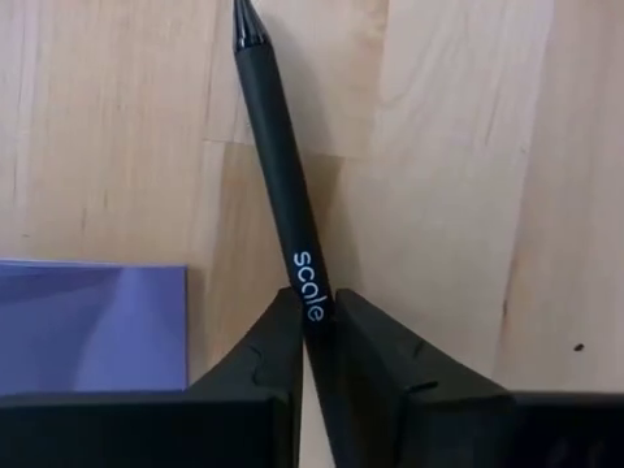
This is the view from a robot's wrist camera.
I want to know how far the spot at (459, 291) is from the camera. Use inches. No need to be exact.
5 inches
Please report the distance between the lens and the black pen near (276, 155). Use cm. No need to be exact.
9 centimeters
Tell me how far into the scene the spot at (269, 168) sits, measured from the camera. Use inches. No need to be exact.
4 inches
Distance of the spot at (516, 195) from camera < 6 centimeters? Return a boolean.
false
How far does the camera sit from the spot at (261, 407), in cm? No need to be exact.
3 centimeters
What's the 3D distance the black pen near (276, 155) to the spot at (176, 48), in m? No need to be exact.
0.04 meters
